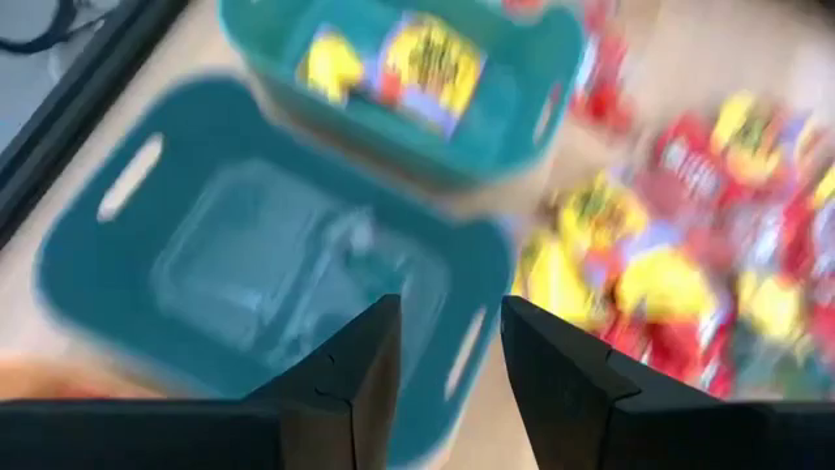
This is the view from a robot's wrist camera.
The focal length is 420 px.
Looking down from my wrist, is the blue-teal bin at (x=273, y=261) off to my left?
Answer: Yes.
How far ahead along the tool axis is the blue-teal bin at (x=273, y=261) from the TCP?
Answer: 15.6 cm.
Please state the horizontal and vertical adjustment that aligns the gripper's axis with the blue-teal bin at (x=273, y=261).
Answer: 10.7 cm to the left; 5.2 cm down.
